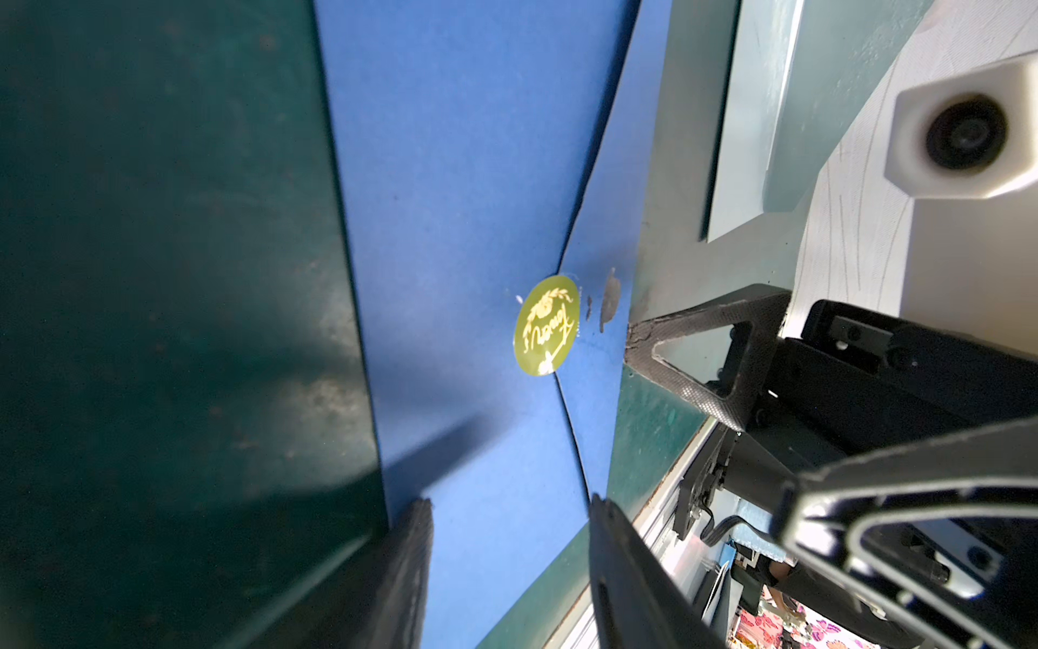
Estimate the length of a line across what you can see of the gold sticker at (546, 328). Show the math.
Actual span ≈ 3.0 cm
Endpoints: (534, 375), (561, 275)
Span in the image = √((561 - 534)² + (375 - 275)²) = 104 px
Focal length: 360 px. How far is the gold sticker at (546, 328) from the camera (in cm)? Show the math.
Depth = focal length · actual span / span in the image = 360 · 3.0 / 104 = 10.4 cm
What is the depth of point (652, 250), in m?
0.15
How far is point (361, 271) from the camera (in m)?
0.07
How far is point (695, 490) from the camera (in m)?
0.31
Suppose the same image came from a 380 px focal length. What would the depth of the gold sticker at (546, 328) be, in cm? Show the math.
Depth = focal length · actual span / span in the image = 380 · 3.0 / 104 = 11.0 cm
